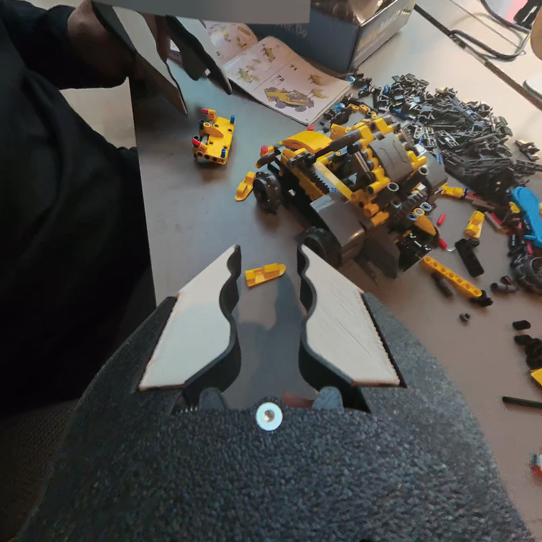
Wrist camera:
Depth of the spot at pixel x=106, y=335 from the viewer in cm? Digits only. 26.9
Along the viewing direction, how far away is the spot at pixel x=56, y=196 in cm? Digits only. 21.1
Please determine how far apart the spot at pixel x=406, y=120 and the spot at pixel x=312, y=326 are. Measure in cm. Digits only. 37.9
